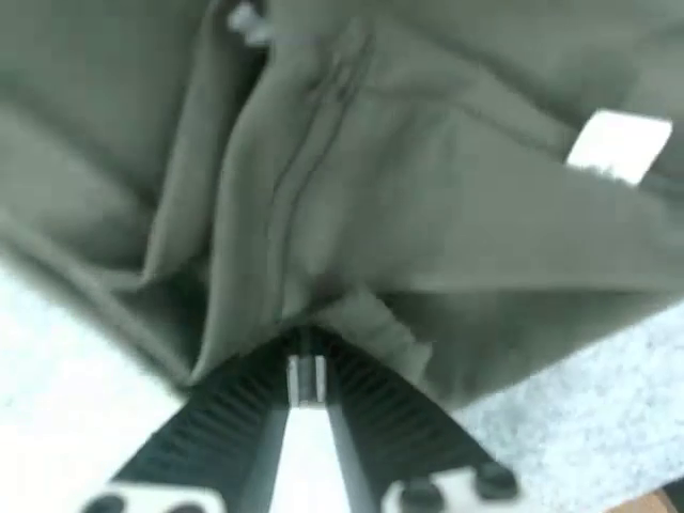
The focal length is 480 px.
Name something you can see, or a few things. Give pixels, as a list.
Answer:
- small white label (620, 144)

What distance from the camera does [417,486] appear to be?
7.5 cm

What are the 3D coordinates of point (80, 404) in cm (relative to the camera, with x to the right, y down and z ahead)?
(-9.0, 5.1, 16.9)

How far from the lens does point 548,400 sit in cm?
20.1

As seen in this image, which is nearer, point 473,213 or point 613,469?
point 473,213

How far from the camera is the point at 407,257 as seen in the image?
0.13m

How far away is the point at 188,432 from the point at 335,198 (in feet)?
0.23

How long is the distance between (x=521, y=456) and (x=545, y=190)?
0.14 m

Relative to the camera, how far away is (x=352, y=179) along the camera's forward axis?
13.0 cm

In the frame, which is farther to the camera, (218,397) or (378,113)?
(378,113)

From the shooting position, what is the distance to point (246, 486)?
7.9cm

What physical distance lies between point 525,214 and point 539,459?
0.14m

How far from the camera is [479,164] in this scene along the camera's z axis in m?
0.13

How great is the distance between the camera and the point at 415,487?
0.07m

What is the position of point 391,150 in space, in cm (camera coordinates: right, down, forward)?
(1.4, -2.9, 12.8)

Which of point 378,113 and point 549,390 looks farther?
point 549,390

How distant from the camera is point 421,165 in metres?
0.13
